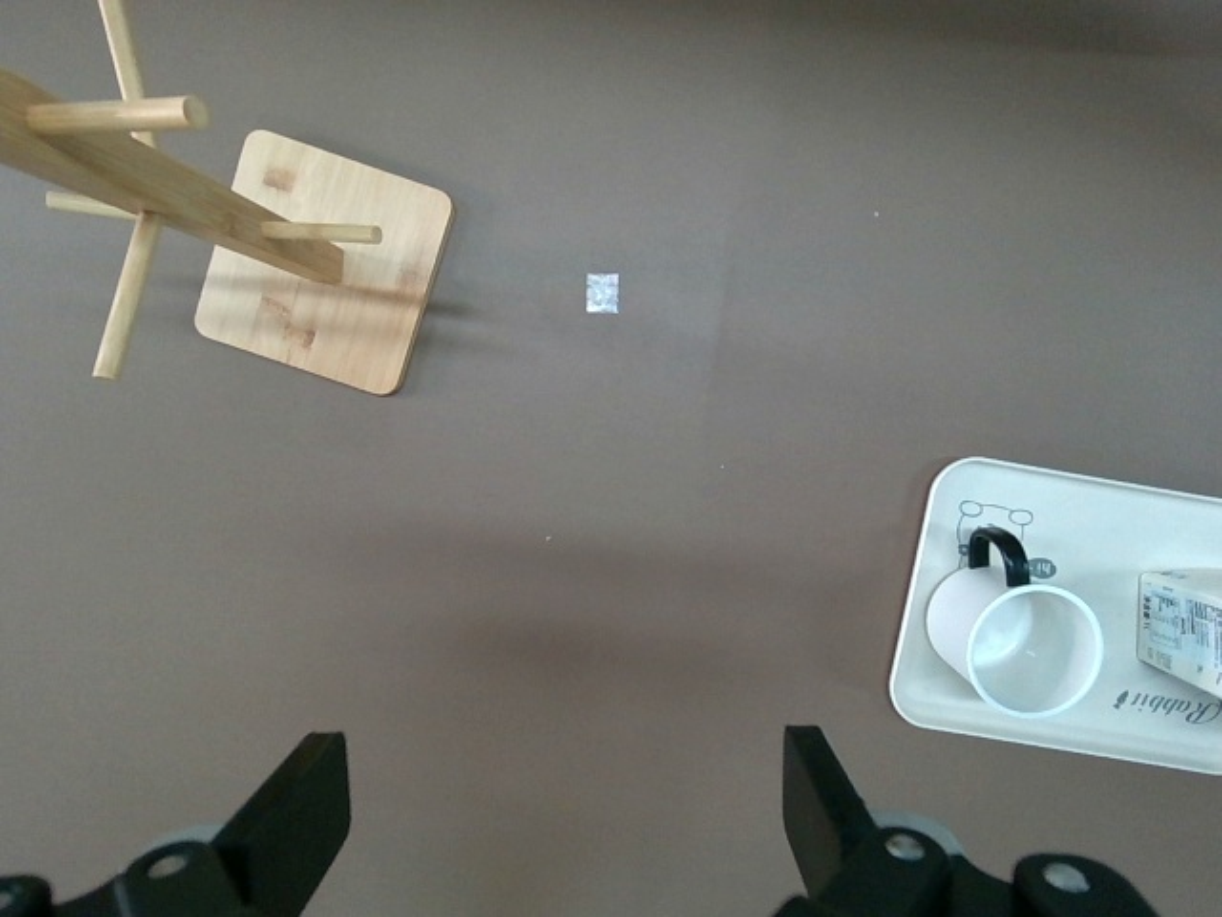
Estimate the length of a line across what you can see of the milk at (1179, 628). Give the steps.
Real size ~ 8.1 cm
Edge pixels: (1179, 570), (1179, 679)
Apparent size = 679 - 570 = 109 px
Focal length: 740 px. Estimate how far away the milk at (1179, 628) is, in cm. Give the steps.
Distance = focal length * real size / apparent size = 740 * 8.1 / 109 = 55.0 cm
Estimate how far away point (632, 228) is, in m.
0.563
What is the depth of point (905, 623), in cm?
58.7
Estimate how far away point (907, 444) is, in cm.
57.7
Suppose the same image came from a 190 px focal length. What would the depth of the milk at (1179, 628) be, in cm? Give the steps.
Distance = focal length * real size / apparent size = 190 * 8.1 / 109 = 14.1 cm
